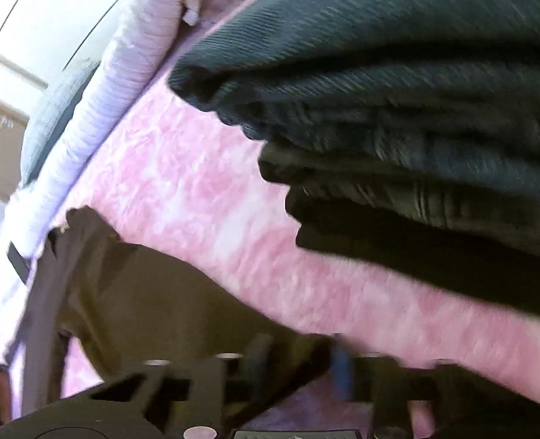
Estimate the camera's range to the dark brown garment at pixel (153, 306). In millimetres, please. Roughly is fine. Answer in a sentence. From where the picture was taken, the dark brown garment at pixel (153, 306) is about 261 mm away.
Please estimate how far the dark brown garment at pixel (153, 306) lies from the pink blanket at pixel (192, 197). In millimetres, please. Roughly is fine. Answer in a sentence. A string stretched from the dark brown garment at pixel (153, 306) to the pink blanket at pixel (192, 197) would measure 104 mm.
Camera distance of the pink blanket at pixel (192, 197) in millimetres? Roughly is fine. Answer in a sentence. From where the picture was taken, the pink blanket at pixel (192, 197) is about 292 mm away.
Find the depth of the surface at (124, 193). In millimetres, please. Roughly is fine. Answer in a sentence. The depth of the surface at (124, 193) is 429 mm.
